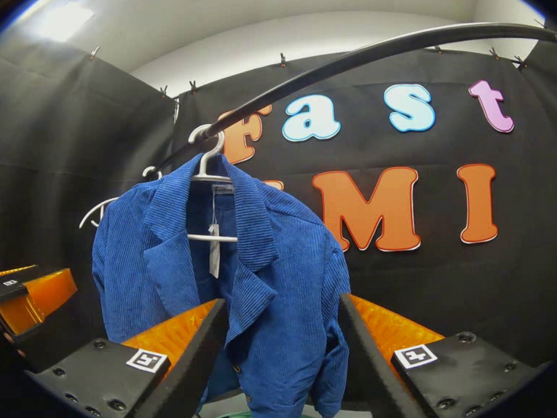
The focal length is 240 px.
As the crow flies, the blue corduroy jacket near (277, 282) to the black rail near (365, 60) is 12.7 inches.
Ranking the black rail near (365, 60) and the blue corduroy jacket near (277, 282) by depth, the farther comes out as the blue corduroy jacket.
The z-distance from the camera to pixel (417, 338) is 3.3 inches.
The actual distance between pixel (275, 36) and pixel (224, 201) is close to 85.5 inches.
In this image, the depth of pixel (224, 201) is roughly 15.3 inches.
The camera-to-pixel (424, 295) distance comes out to 26.6 inches.
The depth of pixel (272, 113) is 39.5 inches.
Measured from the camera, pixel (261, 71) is 42.8 inches away.
